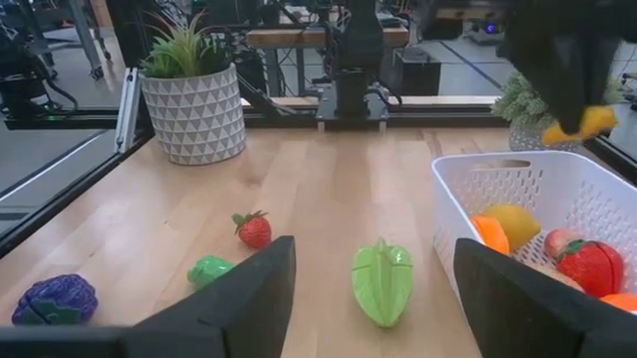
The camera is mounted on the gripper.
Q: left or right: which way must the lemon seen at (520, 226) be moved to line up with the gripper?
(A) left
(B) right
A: A
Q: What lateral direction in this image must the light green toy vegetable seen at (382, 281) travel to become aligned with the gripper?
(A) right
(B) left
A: B
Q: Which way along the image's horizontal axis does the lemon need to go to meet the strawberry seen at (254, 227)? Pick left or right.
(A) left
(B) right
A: A
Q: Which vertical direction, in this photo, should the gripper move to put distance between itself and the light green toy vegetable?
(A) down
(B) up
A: B
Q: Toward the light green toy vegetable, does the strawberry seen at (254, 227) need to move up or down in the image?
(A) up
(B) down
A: B
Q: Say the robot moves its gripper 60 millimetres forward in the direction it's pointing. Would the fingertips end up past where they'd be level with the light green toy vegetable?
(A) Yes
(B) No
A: B
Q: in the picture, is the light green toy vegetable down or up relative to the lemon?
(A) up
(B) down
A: B
